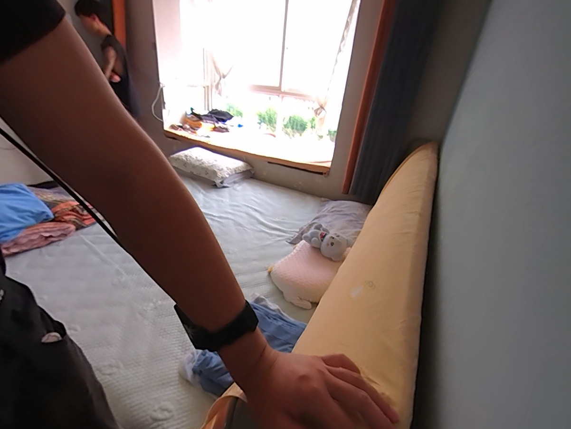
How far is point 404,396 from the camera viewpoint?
1.107ft

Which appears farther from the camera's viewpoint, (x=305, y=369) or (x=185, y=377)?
(x=185, y=377)

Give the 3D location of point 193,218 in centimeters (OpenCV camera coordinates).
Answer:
(-10.5, 0.4, 31.1)

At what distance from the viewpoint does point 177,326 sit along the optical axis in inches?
44.61

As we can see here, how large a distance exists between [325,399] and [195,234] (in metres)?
0.222

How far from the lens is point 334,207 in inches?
82.99

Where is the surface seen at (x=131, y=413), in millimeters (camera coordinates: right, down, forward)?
(-465, 601, 828)

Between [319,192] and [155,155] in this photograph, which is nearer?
[155,155]

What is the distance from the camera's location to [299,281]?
127.8cm

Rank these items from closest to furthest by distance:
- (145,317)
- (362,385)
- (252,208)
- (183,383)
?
(362,385), (183,383), (145,317), (252,208)

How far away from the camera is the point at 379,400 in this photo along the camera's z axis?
0.298 metres

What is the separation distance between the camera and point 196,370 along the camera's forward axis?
942 mm

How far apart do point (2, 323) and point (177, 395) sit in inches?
24.78

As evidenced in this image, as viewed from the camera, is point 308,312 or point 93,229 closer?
point 308,312

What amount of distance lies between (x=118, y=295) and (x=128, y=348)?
1.027 feet

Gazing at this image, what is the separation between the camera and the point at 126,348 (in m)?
1.013

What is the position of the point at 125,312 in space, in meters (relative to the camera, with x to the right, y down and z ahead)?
(-0.680, 0.414, 1.161)

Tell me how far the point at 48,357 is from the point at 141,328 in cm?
69.3

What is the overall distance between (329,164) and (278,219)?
772 millimetres

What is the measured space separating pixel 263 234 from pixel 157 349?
3.209 feet

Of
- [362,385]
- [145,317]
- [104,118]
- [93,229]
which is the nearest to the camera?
[104,118]

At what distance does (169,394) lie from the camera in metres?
0.880

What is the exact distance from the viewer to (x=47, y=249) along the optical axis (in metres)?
1.435
